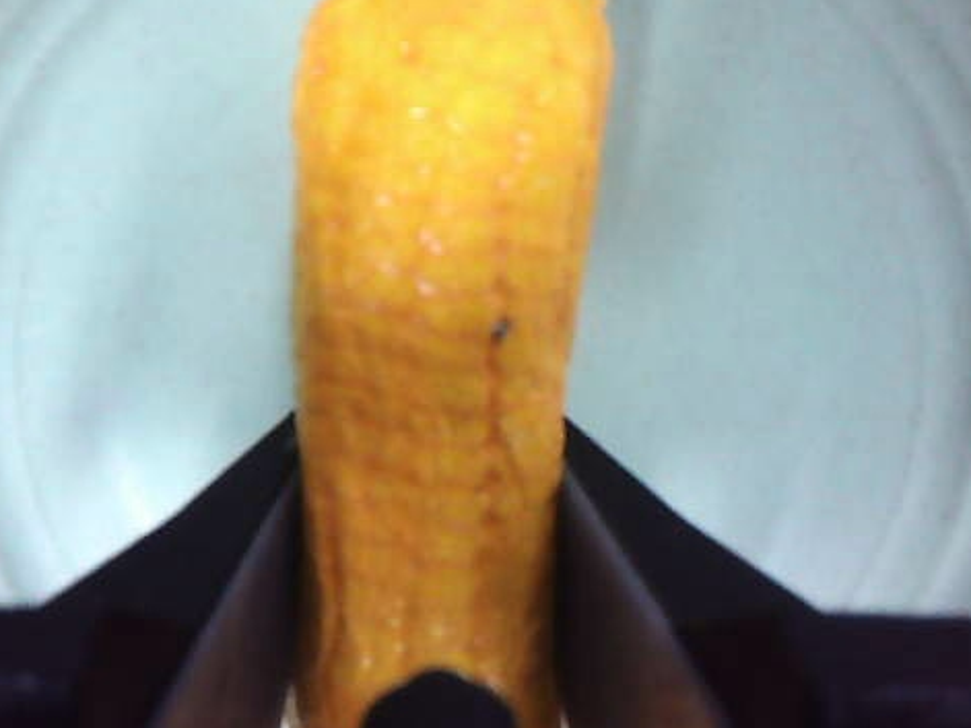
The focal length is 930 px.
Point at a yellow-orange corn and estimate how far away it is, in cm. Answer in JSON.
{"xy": [456, 58], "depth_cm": 9.3}
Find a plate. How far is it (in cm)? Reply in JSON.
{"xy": [29, 40], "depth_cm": 13.3}
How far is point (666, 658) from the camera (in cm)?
7.9
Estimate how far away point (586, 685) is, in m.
0.10
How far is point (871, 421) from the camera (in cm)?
14.4
